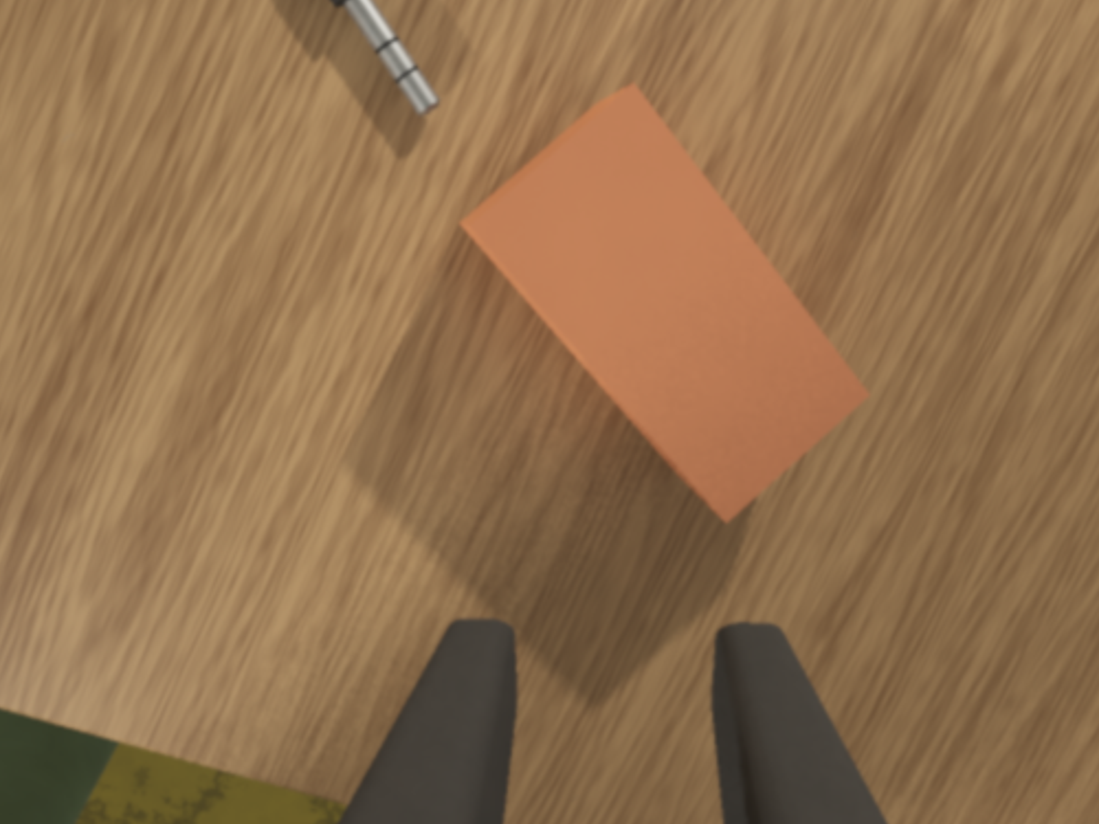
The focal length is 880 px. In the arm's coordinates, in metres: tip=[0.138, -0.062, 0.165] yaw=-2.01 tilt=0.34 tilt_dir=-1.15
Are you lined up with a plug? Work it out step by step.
Plug: at (357, 1)
Going straight down, the gripper lands at: (491, 392)
Offset right in the image ≈ -0.030 m
Offset up in the image ≈ 0.092 m
Image right, in the arm's axes = (cos(yaw), sin(yaw)) = (cos(-2.01), sin(-2.01)) = (-0.425, -0.905)
Image up, in the arm's axes = (-sin(yaw), cos(yaw)) = (0.905, -0.425)
Move = offset right * image right + offset up * image up = -0.030 * (-0.425, -0.905) + 0.092 * (0.905, -0.425) = (0.096, -0.012) m
New position = tip + move = (0.138, -0.062) + (0.096, -0.012) = (0.234, -0.074) m
Length of the move = sqrt(0.096^2 + (-0.012)^2) = 0.097 m
Lined up (within 0.02 m)? 0.097 >= 0.02, so no
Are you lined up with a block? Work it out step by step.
Block: at (667, 302)
Going straight down, the gripper lands at: (491, 392)
Offset right in the image ≈ 0.036 m
Offset up in the image ≈ 0.027 m
Image right, in the arm's axes = (cos(yaw), sin(yaw)) = (cos(-2.01), sin(-2.01)) = (-0.425, -0.905)
Image up, in the arm's axes = (-sin(yaw), cos(yaw)) = (0.905, -0.425)
Move = offset right * image right + offset up * image up = 0.036 * (-0.425, -0.905) + 0.027 * (0.905, -0.425) = (0.009, -0.044) m
New position = tip + move = (0.138, -0.062) + (0.009, -0.044) = (0.147, -0.106) m
Length of the move = sqrt(0.009^2 + (-0.044)^2) = 0.045 m
Lined up (within 0.02 m)? 0.045 >= 0.02, so no
